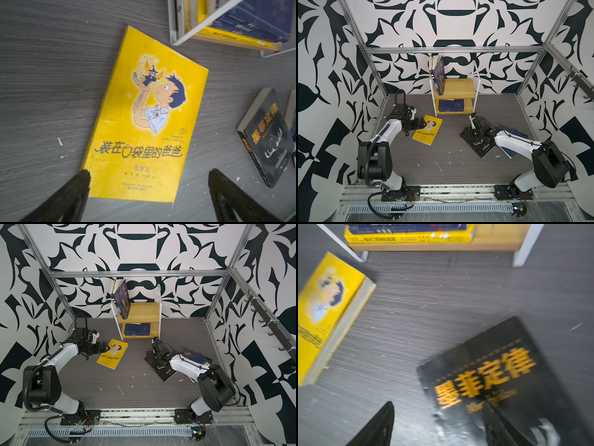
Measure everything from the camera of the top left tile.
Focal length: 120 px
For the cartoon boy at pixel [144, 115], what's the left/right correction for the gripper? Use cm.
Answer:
left: 0.3
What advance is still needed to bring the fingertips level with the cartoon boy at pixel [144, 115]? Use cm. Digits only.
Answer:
9.2
